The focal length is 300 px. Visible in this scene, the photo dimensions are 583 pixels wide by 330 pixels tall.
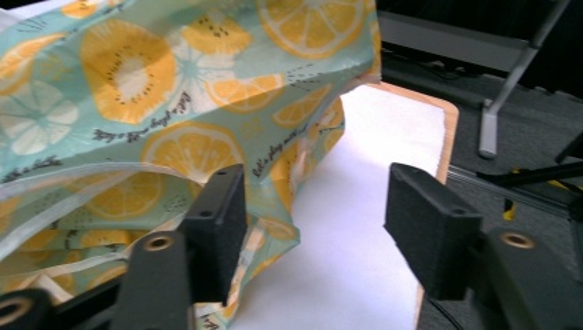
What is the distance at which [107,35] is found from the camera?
132 millimetres

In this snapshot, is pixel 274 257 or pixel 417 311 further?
pixel 417 311

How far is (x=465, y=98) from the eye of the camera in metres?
1.74

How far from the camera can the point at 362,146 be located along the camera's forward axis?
35.3 centimetres

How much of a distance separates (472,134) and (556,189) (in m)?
0.41

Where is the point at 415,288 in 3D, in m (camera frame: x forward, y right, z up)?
(0.235, 0.099, -0.098)

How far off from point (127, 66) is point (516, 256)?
15.8 cm

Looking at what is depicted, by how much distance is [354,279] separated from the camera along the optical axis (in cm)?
23.7

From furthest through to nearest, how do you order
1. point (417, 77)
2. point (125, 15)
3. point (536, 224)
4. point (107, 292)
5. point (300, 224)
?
point (417, 77) → point (536, 224) → point (300, 224) → point (125, 15) → point (107, 292)

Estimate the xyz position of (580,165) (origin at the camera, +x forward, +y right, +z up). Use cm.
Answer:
(103.3, 100.7, -0.3)

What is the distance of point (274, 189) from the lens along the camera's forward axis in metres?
0.17

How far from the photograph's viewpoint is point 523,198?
117.9 cm

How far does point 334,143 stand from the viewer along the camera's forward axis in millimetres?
275

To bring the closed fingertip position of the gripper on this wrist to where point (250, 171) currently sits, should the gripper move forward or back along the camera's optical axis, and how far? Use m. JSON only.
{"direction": "forward", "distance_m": 0.042}

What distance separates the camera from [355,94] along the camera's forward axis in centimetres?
43.4

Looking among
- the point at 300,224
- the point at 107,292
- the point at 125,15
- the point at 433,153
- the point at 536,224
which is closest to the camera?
the point at 107,292

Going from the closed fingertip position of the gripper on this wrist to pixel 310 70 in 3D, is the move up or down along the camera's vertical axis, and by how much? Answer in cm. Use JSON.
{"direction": "up", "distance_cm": 5.1}

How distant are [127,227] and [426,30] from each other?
1704 millimetres

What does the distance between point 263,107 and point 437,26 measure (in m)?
1.68

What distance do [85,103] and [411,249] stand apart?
0.15 m

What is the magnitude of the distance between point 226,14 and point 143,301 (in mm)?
130

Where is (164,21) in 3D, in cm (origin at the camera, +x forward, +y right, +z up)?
(13.6, -5.8, 6.6)

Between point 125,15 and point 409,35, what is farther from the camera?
point 409,35

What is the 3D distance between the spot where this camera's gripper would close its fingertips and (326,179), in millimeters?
202

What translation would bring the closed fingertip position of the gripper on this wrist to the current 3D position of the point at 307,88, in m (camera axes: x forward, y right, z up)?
(0.032, -0.001, 0.043)

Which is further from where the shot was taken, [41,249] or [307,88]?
[41,249]

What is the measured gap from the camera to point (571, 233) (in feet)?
3.62
